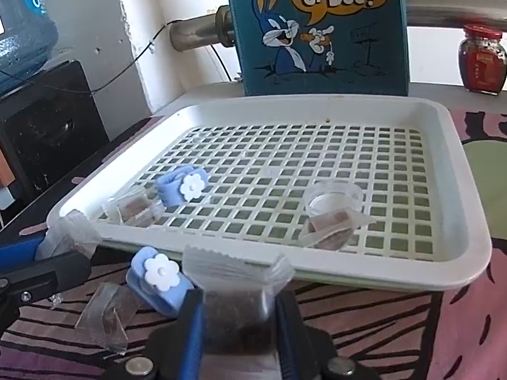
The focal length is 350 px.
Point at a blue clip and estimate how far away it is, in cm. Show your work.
Pixel: (173, 191)
Edge pixels: (157, 194), (207, 175)
Size in pixels = sqrt((207 - 157)^2 + (194 - 175)^2) = 53 px
True size: about 4.4 cm
Depth = focal length * true size / size in pixels = 350 * 4.4 / 53 = 29.1 cm
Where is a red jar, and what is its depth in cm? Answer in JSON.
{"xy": [482, 57], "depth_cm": 37.2}
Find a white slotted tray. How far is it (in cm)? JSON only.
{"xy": [261, 150], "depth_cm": 32.8}
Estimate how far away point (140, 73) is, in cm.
54.4
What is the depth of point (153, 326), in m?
0.192
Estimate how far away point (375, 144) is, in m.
0.298
